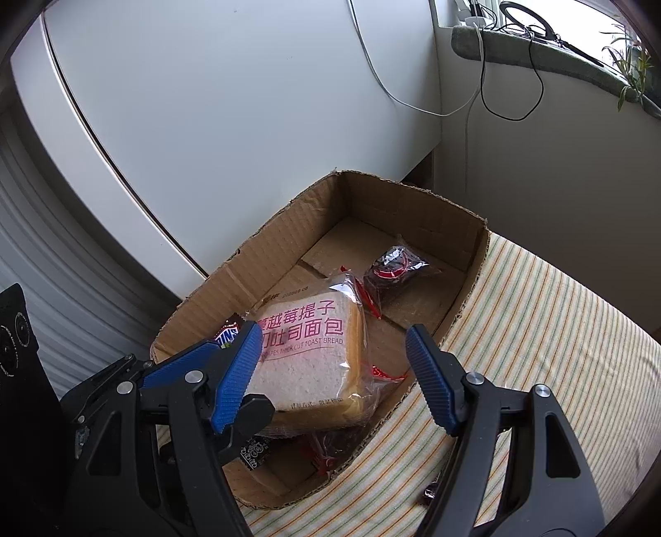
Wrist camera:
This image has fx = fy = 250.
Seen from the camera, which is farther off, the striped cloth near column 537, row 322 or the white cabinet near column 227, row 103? the white cabinet
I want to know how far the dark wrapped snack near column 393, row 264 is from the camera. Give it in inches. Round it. approximately 8 in
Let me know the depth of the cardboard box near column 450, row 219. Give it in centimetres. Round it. approximately 19 cm
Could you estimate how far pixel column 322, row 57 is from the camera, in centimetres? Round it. approximately 24 cm
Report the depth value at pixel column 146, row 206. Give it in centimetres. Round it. approximately 19 cm
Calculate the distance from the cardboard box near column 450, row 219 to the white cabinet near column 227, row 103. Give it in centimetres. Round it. approximately 23 cm
